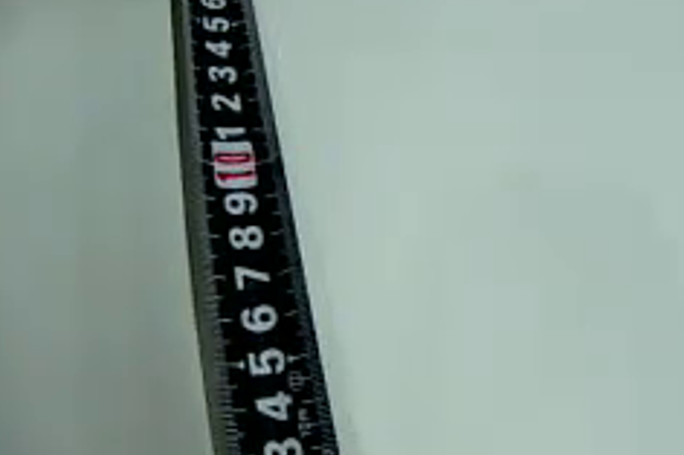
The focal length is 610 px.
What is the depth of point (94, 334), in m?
0.142
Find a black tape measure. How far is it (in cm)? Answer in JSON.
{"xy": [265, 381], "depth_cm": 12.4}
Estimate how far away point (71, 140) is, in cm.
16.2
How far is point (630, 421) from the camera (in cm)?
13.8
